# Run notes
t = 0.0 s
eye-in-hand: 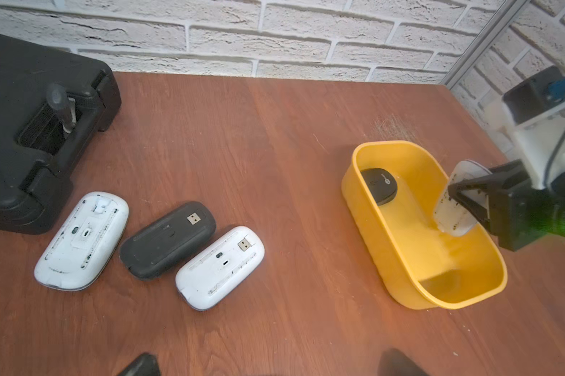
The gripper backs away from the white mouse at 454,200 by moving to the left.
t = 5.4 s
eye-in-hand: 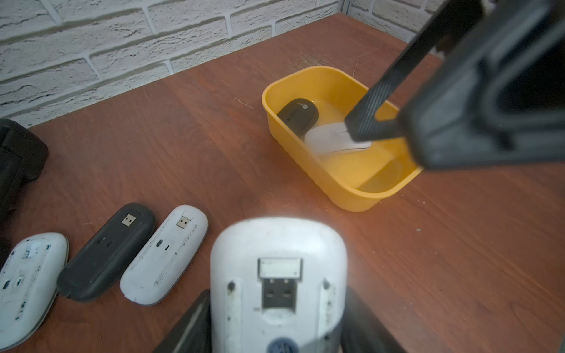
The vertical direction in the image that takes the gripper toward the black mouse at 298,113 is up.
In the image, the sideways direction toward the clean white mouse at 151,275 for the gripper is left.
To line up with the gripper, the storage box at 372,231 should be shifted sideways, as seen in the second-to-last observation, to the left.
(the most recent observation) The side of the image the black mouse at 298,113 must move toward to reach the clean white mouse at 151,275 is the left.
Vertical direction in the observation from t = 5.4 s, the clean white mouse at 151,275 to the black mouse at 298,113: up.
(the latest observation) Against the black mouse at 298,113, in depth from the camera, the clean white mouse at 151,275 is closer.
